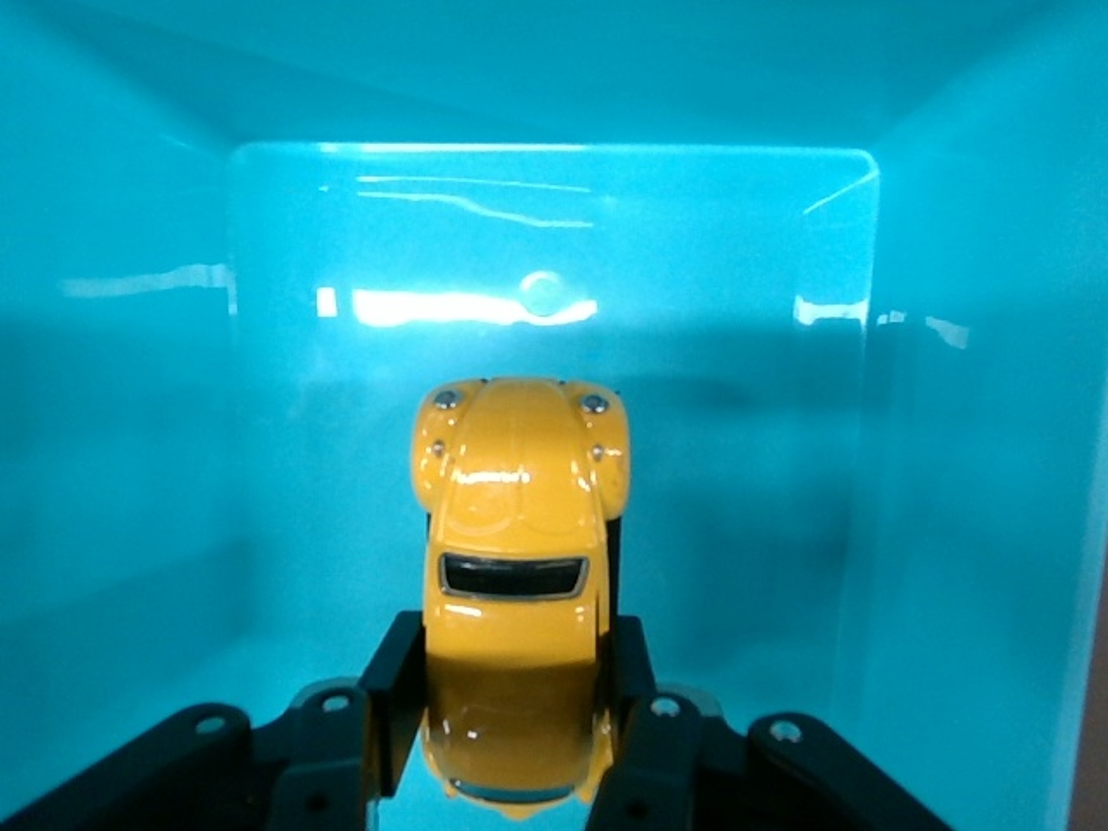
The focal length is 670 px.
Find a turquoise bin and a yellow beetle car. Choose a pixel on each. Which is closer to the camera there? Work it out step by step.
Turquoise bin: pixel (805, 224), depth ~ 22.4 cm
Yellow beetle car: pixel (521, 459), depth ~ 13.7 cm
Compare the depths: 13.7 < 22.4
Closer to the camera: yellow beetle car
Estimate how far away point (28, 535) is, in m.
0.16
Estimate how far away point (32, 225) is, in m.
0.16
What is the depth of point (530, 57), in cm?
16.6
